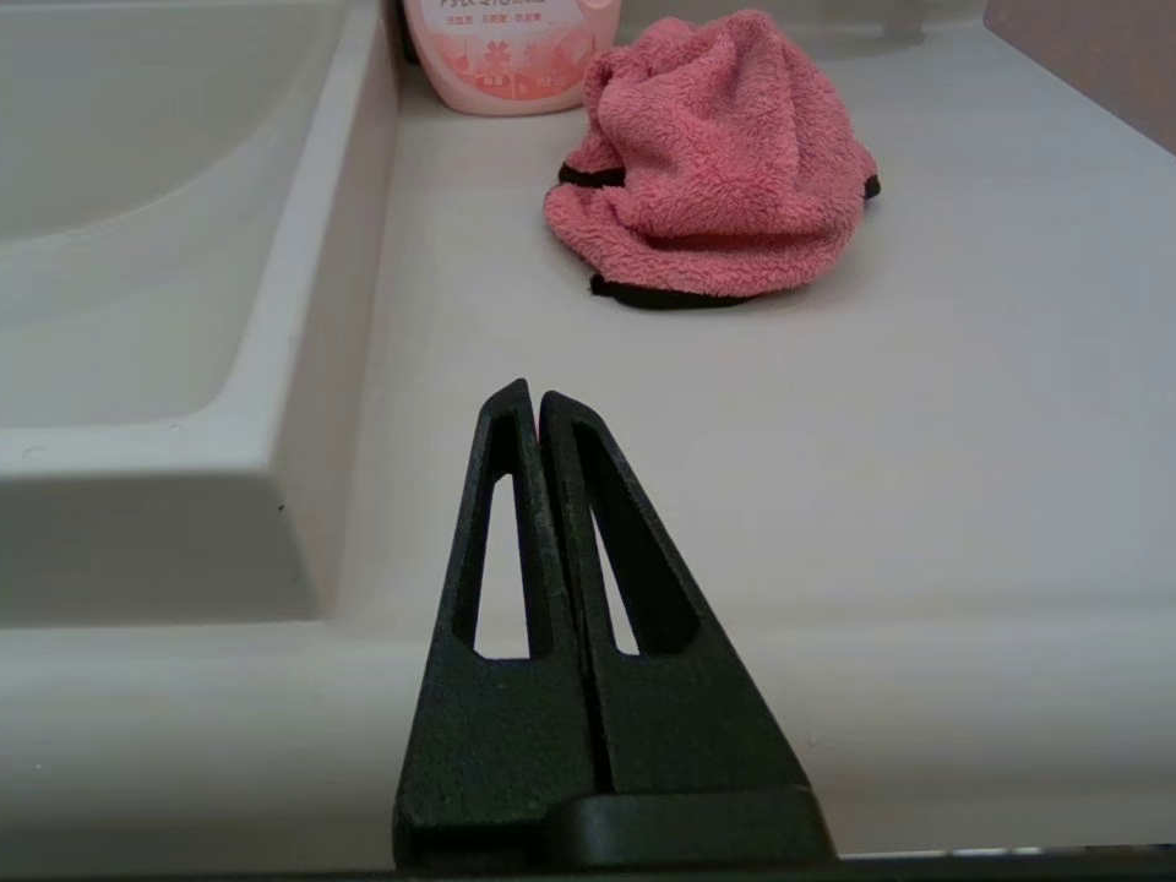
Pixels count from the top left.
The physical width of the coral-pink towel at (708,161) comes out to 0.121m.
